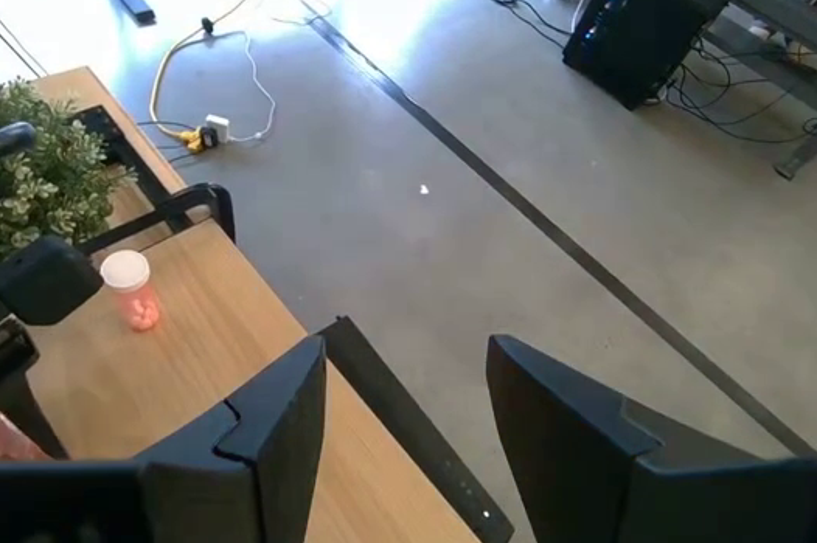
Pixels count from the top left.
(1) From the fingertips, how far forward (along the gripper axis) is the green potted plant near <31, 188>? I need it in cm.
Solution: 24.6
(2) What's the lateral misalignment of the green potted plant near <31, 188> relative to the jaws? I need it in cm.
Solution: 24.2 to the left
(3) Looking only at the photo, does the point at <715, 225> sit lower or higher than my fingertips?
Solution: higher
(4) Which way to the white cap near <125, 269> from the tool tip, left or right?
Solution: left
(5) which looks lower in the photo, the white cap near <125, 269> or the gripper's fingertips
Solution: the gripper's fingertips
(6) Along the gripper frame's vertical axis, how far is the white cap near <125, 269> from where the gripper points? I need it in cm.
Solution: 4.8 down
